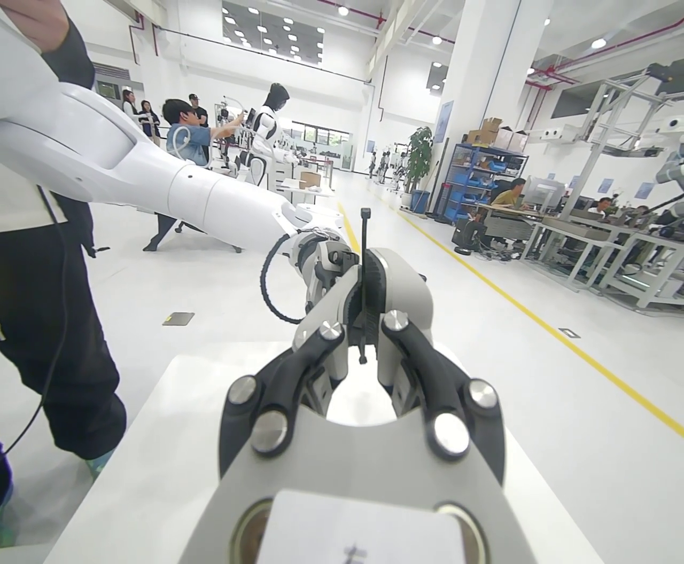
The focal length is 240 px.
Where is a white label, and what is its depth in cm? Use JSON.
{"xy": [310, 527], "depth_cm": 4.2}
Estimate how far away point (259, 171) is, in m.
2.54
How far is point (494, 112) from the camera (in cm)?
451.9
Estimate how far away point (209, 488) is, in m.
0.29
